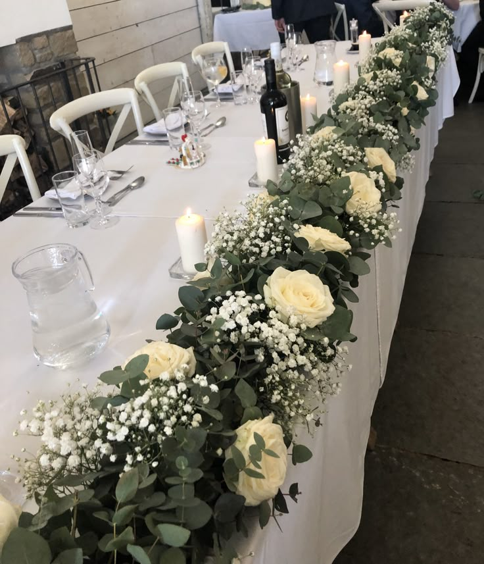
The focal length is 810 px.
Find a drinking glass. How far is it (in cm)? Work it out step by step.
Position in the image: (94, 185)
Opposite edges: (85, 151), (105, 228)
Span in pixels = √((105 − 85)² + (228 − 151)²) = 80 px
Actual span ≈ 19.4 cm
Distance from the camera = focal length × actual span / span in pixels = 810 × 19.4 / 80 = 196.4 cm
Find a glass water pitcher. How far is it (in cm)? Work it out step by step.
Position in the image: (62, 305)
Opposite edges: (45, 246), (79, 363)
Span in pixels = √((79 − 45)² + (363 − 246)²) = 122 px
Actual span ≈ 22.7 cm
Distance from the camera = focal length × actual span / span in pixels = 810 × 22.7 / 122 = 150.7 cm
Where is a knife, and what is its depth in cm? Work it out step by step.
Position in the image: (37, 214)
Opposite edges: (14, 213), (63, 214)
Span in pixels = √((63 − 14)² + (214 − 213)²) = 49 px
Actual span ≈ 12.7 cm
Distance from the camera = focal length × actual span / span in pixels = 810 × 12.7 / 49 = 209.9 cm
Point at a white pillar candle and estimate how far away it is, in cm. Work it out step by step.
Position in the image: (191, 240)
Opposite edges: (189, 208), (192, 273)
Span in pixels = √((192 − 189)² + (273 − 208)²) = 65 px
Actual span ≈ 13.2 cm
Distance from the camera = focal length × actual span / span in pixels = 810 × 13.2 / 65 = 164.5 cm
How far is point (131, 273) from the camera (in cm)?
175.3
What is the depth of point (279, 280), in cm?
137.0
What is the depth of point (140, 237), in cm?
188.9
